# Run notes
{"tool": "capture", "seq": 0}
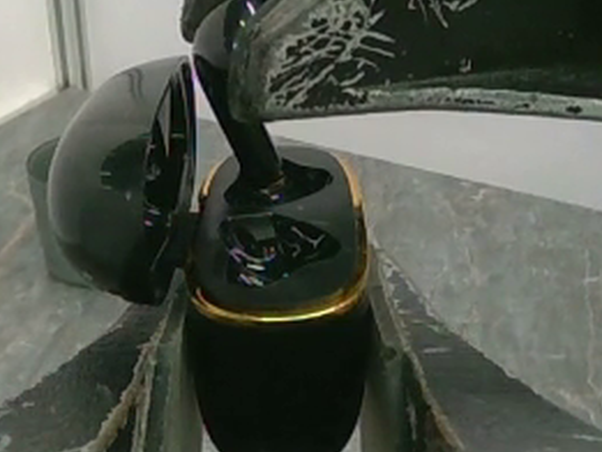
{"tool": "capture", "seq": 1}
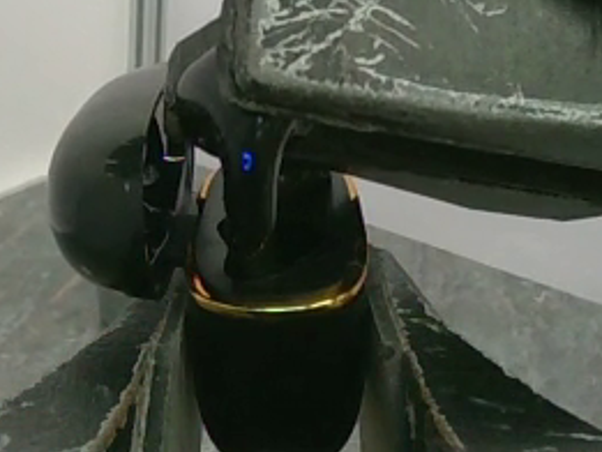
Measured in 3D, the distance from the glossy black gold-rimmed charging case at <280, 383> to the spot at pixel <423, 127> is 4 centimeters.
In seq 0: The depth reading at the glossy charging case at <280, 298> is 11 centimeters.
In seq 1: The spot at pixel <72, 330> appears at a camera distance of 66 centimeters.
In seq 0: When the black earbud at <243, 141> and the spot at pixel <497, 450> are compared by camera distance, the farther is the black earbud at <243, 141>.
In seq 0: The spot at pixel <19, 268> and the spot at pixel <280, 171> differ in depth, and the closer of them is the spot at pixel <280, 171>.
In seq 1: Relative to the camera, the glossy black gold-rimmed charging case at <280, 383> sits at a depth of 12 centimeters.
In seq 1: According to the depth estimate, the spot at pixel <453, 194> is 14 centimeters from the camera.
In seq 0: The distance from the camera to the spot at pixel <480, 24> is 13 centimeters.
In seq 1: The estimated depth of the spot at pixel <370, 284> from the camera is 13 centimeters.
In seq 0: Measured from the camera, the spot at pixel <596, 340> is 62 centimeters away.
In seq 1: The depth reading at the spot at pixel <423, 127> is 10 centimeters.
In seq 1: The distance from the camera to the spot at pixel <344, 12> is 10 centimeters.
